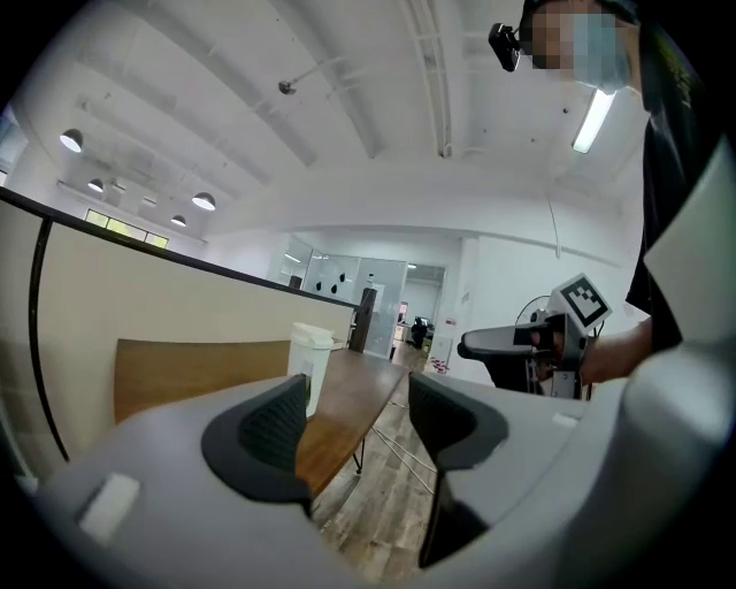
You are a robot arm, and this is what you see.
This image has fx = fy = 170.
<question>Determine whether the point at (269, 257) is positioned at a distance of less than 1.3 m from the camera. Answer yes or no.</question>
<answer>no</answer>
<question>What depth would a depth sensor at the camera report for the bottle located at (312, 360) in meters?</question>
<answer>0.31 m</answer>
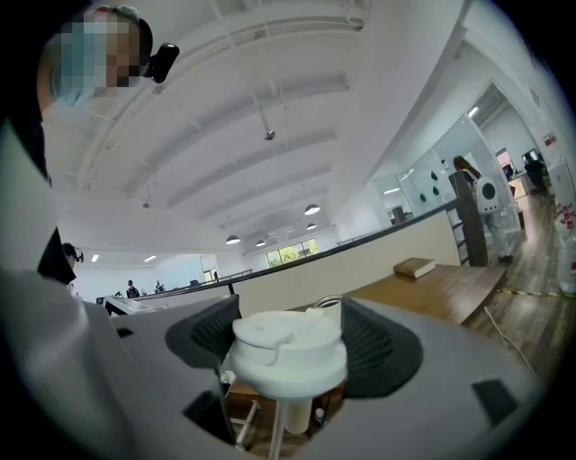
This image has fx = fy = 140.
<question>Determine whether the point at (211, 257) is positioned at a distance of less than 12 m from the camera. Answer yes or no.</question>
<answer>yes</answer>
<question>What depth would a depth sensor at the camera report for the point at (367, 166) in meters?</question>
<answer>2.41 m</answer>
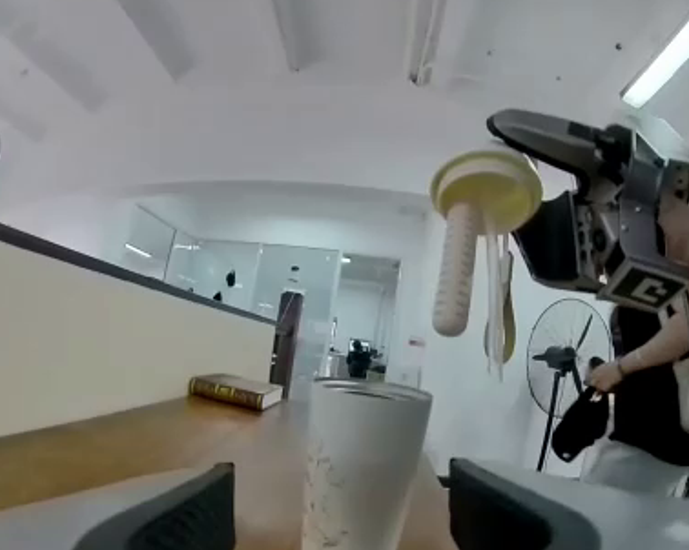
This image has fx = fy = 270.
<question>Determine whether the bottle located at (361, 490) is positioned at a distance of less than 0.069 m from the camera. Answer yes or no.</question>
<answer>no</answer>
<question>What depth would a depth sensor at the camera report for the point at (246, 385) in meters?</question>
<answer>0.70 m</answer>
